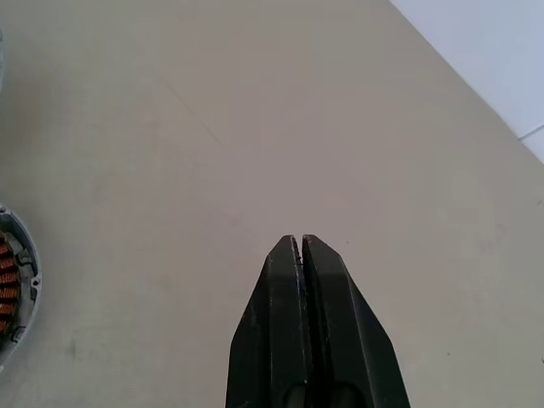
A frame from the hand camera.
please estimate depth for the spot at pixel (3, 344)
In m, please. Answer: 0.152 meters
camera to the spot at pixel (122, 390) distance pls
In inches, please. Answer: 6.4 inches
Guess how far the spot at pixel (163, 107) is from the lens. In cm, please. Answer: 25.1 centimeters
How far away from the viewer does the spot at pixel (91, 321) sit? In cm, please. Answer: 17.2 centimeters
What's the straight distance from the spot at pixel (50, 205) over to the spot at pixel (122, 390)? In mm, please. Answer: 95 millimeters
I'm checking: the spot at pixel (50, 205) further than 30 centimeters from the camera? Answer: No
